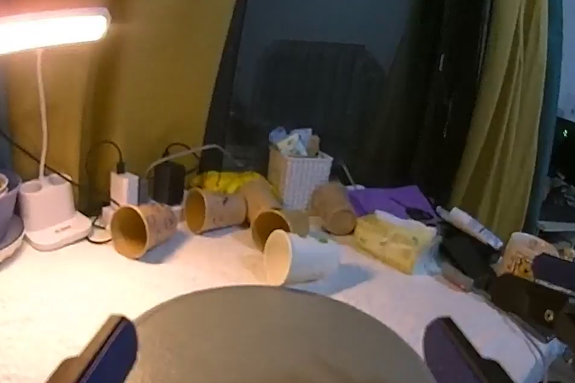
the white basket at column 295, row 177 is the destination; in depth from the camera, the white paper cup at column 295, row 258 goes farther
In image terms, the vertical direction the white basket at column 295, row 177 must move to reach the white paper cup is down.
